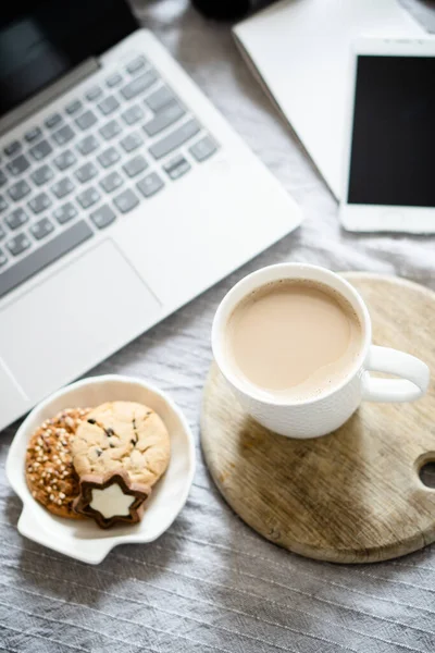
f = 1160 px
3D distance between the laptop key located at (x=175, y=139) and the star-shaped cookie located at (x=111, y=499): 26.0 centimeters
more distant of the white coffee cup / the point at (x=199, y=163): the point at (x=199, y=163)
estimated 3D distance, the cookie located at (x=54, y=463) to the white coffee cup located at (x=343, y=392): 19.6 centimeters
